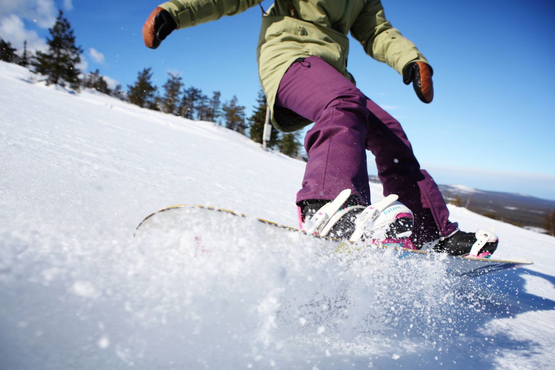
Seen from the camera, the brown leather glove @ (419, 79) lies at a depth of 126.8 centimeters.
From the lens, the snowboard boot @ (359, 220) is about 84.8 centimeters away.
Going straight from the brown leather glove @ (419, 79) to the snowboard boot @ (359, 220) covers 70.3 centimeters.
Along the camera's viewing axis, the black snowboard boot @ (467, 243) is 119.0 centimeters out.
